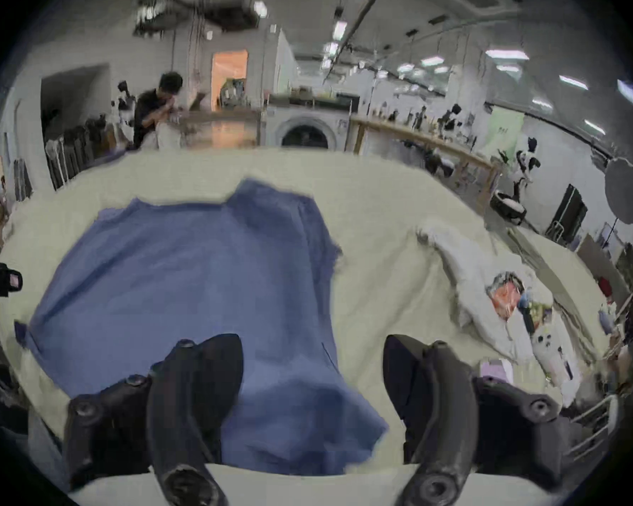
Seen from the camera, of pixel <184, 214> and pixel <174, 139> the further one is pixel <174, 139>.
Of the two, pixel <258, 136> and pixel <248, 249>, the farther is pixel <258, 136>.
The real-world distance between pixel <174, 139> and pixel <248, 249> is approximately 1.67 m.
